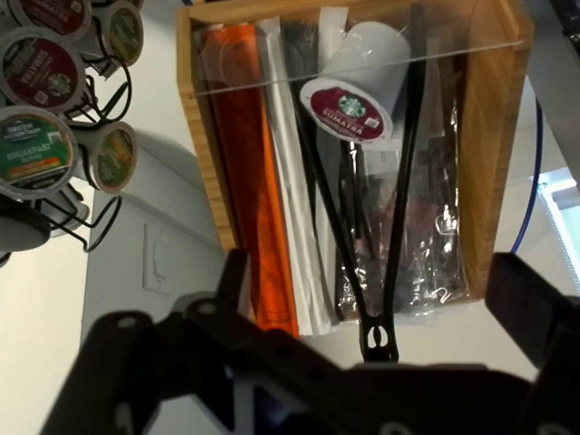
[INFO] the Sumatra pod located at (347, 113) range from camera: 8.7 inches.
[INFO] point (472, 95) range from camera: 10.3 inches.
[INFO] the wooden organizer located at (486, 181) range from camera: 10.6 inches.
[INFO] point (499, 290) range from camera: 6.0 inches.
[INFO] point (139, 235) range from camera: 28.7 inches.
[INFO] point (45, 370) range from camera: 22.7 inches.
